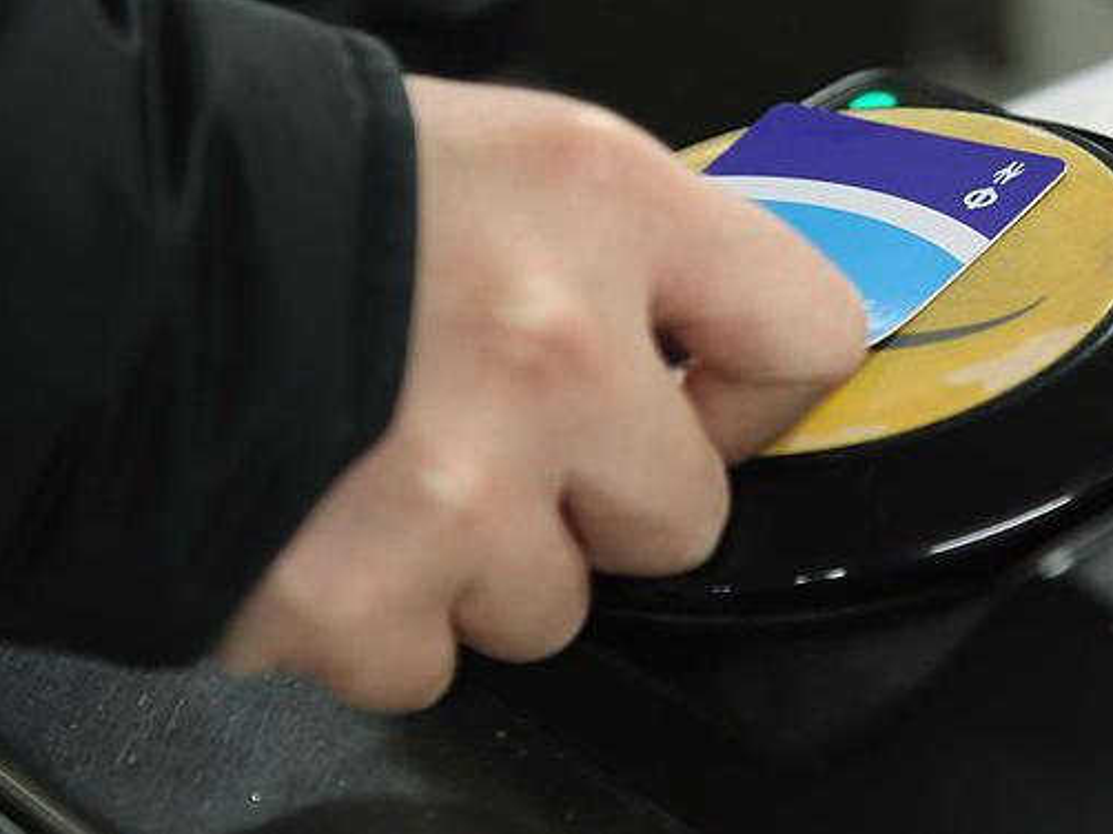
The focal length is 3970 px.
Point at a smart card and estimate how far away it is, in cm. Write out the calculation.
Location: (883, 198)
Edge pixels: (715, 163), (1012, 225)
Size in the image = √((1012 - 715)² + (225 - 163)²) = 303 px
Physical size ≈ 5.3 cm
Depth = focal length × physical size / size in the image = 3970 × 5.3 / 303 = 69.4 cm
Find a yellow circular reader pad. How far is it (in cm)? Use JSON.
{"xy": [985, 298], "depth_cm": 65.8}
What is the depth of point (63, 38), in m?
0.595
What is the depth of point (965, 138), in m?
0.712
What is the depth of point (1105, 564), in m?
0.572
